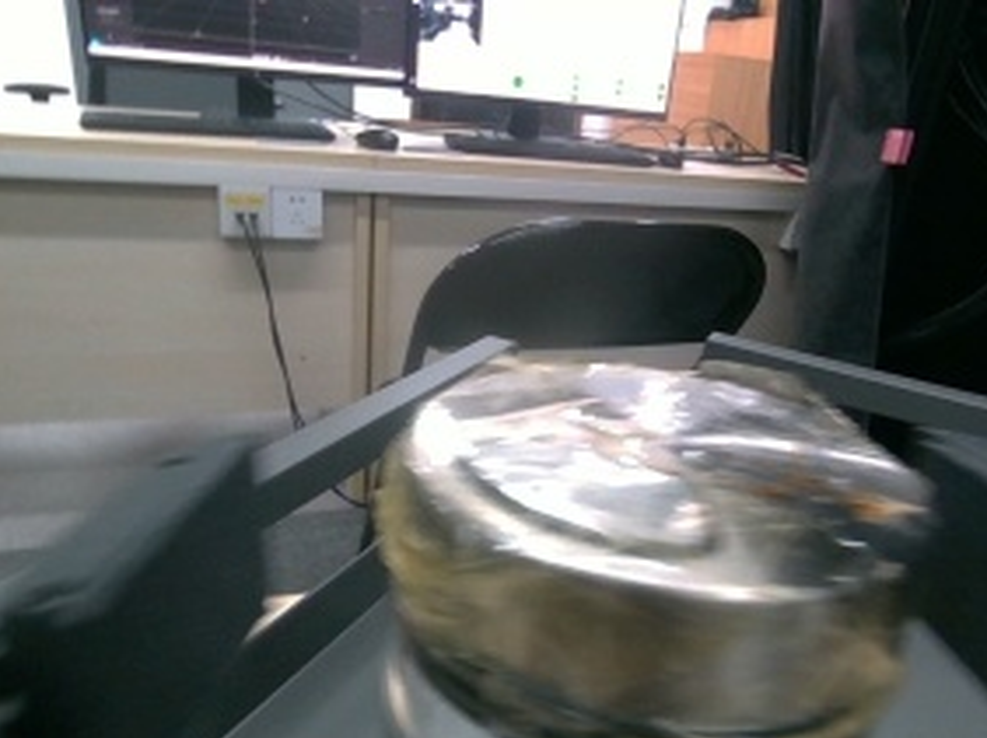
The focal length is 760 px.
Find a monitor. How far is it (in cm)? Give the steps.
Pixel: (523, 54)
Opposite edges: (407, 78), (670, 78)
Apparent span = 670 - 407 = 263 px
Physical span ≈ 59.2 cm
Depth = focal length · physical span / apparent span = 760 · 59.2 / 263 = 171.1 cm
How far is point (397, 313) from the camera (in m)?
1.498
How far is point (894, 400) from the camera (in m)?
0.293
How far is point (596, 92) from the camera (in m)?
1.703
